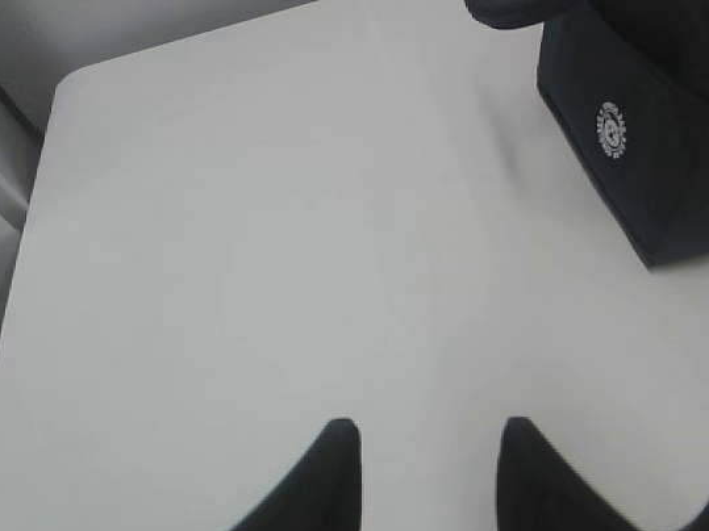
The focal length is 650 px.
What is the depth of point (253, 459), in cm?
39.4
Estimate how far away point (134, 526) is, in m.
0.384
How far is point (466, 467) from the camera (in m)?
0.365
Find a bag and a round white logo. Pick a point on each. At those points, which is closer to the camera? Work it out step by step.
Bag: at (695, 105), depth: about 34.2 cm
Round white logo: at (609, 118), depth: about 41.9 cm
Depths: 34.2 < 41.9
Answer: bag
